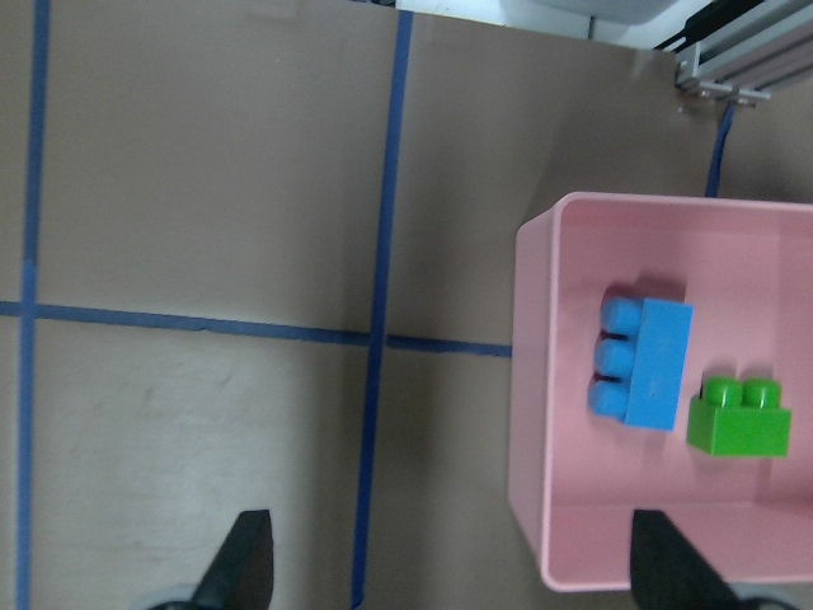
Question: What is the true length of the blue block @ (639, 361), not its size in pixels, in inches? No need to be exact. Format: JSON
Answer: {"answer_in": 4}

Question: Find the depth of the green block @ (738, 420). Answer in inches. No need to be exact. Format: JSON
Answer: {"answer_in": 18}

Question: From this vantage point, how far off is the blue block @ (639, 361), in inches? No need to be exact. Format: JSON
Answer: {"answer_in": 17}

